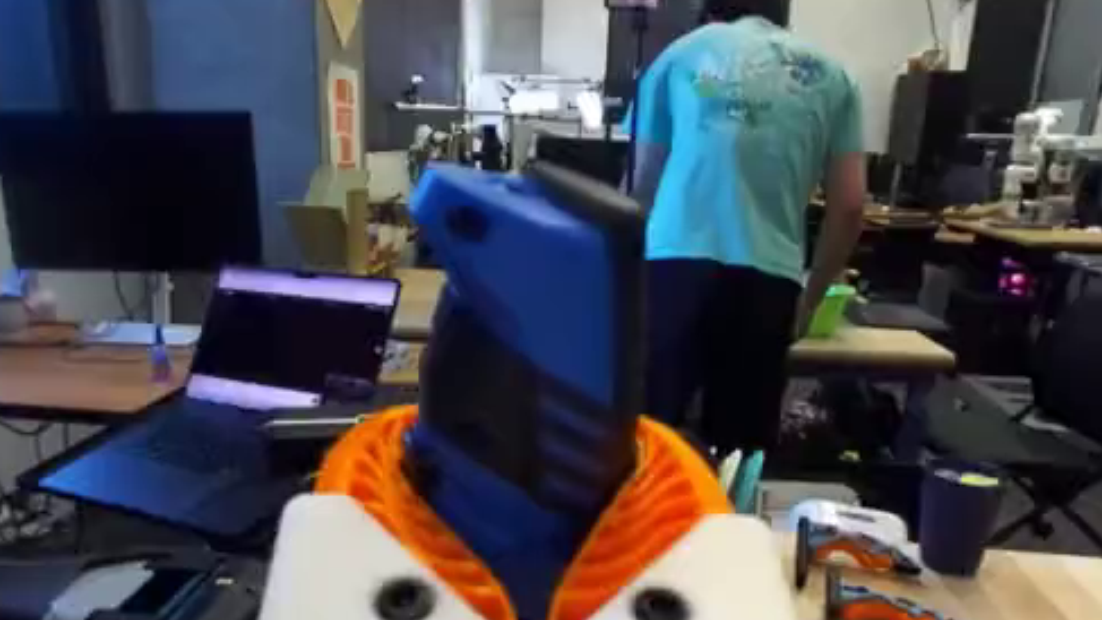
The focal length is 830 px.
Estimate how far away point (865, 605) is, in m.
0.726
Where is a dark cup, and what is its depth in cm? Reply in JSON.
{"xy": [965, 487], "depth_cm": 81.2}
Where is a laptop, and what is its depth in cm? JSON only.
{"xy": [295, 326], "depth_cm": 107.8}
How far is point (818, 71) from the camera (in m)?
1.649
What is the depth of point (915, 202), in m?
5.635
